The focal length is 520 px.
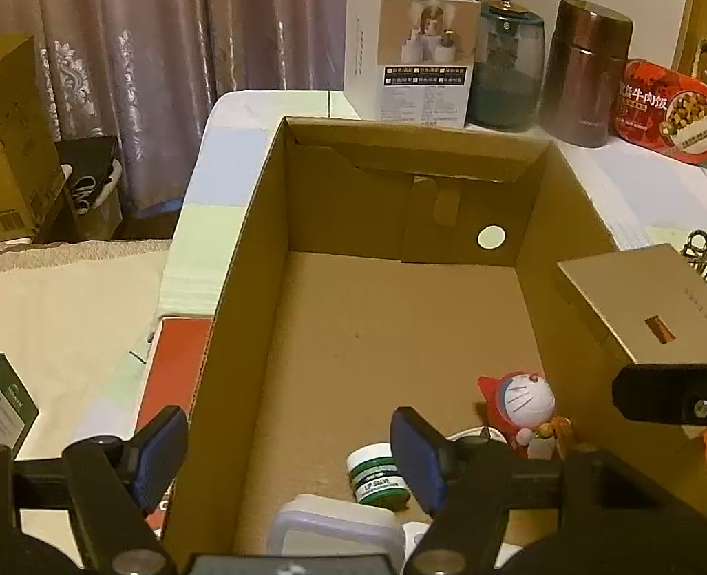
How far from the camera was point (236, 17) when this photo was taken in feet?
4.175

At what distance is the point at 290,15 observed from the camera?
4.328 ft

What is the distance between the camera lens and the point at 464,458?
10.2 centimetres

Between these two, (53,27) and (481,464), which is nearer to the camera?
(481,464)

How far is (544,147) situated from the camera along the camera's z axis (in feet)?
1.218

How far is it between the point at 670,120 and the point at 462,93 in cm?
34.8

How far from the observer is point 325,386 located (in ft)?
1.145

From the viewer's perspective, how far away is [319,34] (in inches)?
54.08

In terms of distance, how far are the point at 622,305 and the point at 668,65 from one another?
2.716 feet

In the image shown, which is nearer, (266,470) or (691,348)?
(691,348)

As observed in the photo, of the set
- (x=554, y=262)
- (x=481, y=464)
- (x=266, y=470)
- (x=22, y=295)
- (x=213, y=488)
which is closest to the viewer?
(x=481, y=464)

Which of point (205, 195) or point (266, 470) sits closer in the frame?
point (266, 470)

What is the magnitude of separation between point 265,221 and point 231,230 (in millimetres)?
160

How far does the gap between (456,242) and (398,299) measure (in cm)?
7.3

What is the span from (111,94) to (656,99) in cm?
153.9

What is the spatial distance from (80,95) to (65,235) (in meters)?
0.606

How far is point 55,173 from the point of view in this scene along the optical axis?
3.531 feet

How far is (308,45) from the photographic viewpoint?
4.535 ft

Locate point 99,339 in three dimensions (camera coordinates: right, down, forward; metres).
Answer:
(-0.376, 0.078, 0.697)

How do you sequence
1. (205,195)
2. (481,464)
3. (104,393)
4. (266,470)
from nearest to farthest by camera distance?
(481,464)
(266,470)
(205,195)
(104,393)

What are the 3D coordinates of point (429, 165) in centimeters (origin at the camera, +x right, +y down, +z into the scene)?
(5.9, -9.3, 38.5)

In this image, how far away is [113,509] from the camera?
7.0cm

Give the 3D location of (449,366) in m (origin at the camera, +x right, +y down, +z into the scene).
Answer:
(0.071, 0.057, 0.370)
